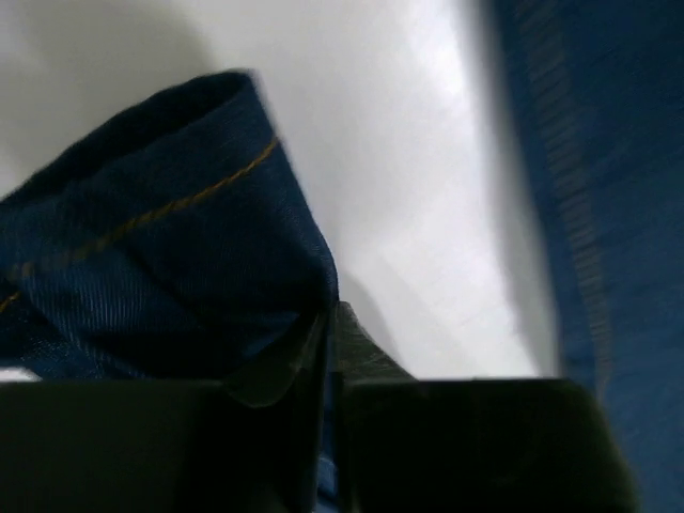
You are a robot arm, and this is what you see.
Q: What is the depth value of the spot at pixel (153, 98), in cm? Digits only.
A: 11.2
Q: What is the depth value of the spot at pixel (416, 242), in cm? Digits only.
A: 16.3
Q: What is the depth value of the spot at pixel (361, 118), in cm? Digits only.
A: 12.8
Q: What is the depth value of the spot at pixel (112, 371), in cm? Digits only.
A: 14.6
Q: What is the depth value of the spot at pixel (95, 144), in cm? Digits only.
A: 11.6
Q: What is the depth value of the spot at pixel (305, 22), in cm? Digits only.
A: 10.9
